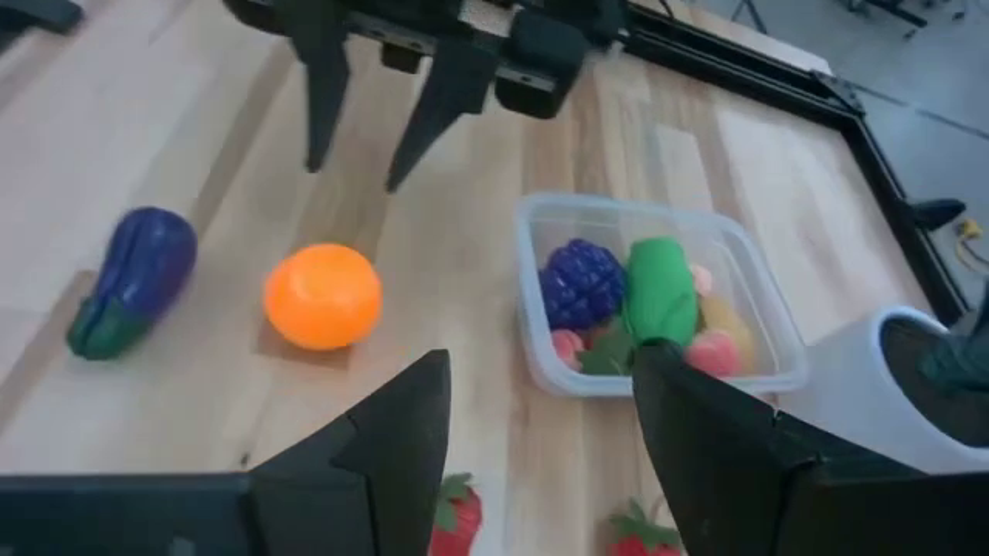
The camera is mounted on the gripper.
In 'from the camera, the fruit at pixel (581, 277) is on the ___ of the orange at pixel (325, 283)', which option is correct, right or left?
Right

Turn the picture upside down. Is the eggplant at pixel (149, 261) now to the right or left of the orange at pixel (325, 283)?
Right

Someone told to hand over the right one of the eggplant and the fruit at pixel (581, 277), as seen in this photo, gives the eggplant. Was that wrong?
Yes

